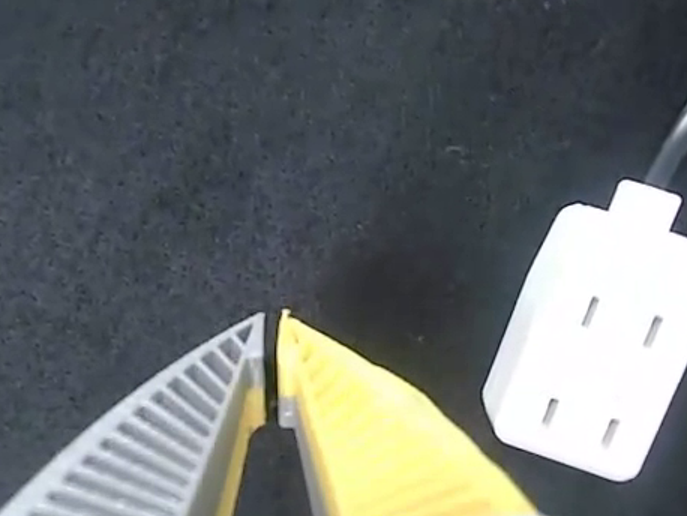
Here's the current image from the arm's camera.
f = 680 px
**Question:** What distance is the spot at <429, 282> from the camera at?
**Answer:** 5.8 inches

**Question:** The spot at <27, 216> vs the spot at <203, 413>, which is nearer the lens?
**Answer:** The spot at <203, 413>

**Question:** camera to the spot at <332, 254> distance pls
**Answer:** 5.7 inches

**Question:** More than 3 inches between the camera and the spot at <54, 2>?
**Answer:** Yes

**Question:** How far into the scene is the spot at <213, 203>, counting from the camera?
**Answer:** 5.6 inches

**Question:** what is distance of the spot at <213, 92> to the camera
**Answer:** 5.5 inches

